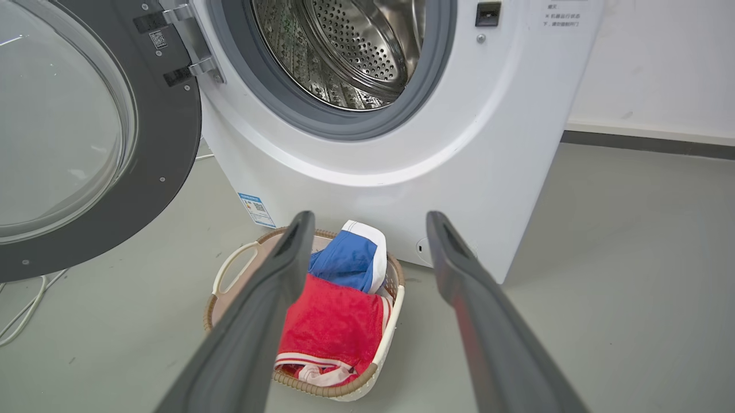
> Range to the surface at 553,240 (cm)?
Approximately 63.0 cm
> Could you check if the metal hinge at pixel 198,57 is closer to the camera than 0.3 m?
No
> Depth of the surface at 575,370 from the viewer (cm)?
Approximately 44.6 cm
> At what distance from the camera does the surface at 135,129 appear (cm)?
Approximately 39.0 cm
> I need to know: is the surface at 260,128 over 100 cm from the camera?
No
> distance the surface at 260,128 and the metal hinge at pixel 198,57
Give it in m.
Approximately 0.139 m
